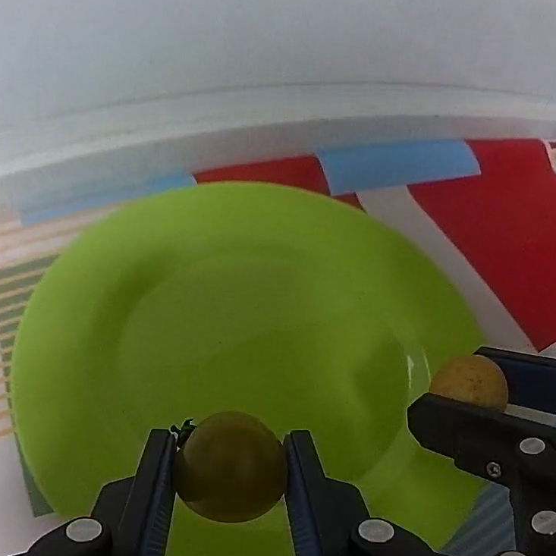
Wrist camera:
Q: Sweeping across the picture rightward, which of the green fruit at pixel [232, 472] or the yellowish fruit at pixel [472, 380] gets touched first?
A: The green fruit
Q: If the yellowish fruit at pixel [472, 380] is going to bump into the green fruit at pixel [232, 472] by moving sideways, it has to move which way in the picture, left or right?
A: Left
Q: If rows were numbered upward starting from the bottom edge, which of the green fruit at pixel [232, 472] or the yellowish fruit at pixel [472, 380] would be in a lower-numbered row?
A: The green fruit
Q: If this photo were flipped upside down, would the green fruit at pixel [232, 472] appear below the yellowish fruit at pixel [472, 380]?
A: No
